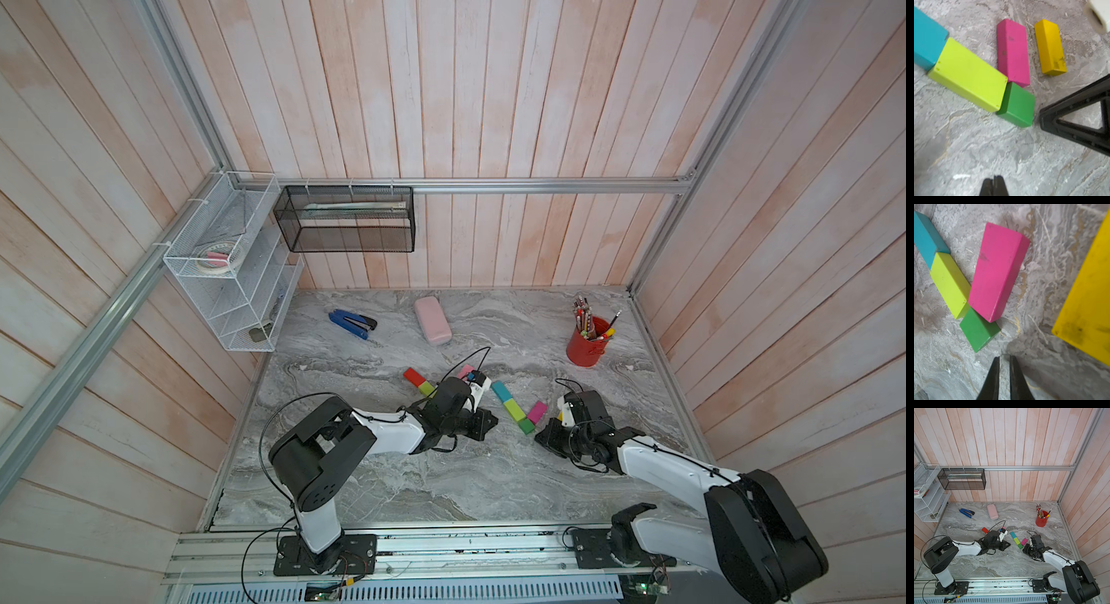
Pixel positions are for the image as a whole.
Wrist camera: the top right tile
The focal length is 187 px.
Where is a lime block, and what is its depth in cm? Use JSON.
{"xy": [968, 74], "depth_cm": 13.8}
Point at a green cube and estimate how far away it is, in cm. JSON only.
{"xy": [1017, 104], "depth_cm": 16.1}
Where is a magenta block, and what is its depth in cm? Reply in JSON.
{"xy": [1012, 52], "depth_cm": 17.5}
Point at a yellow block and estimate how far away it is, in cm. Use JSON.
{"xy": [1050, 46], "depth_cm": 21.4}
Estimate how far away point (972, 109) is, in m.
0.150
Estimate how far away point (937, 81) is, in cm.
13.5
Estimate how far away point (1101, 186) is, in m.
0.233
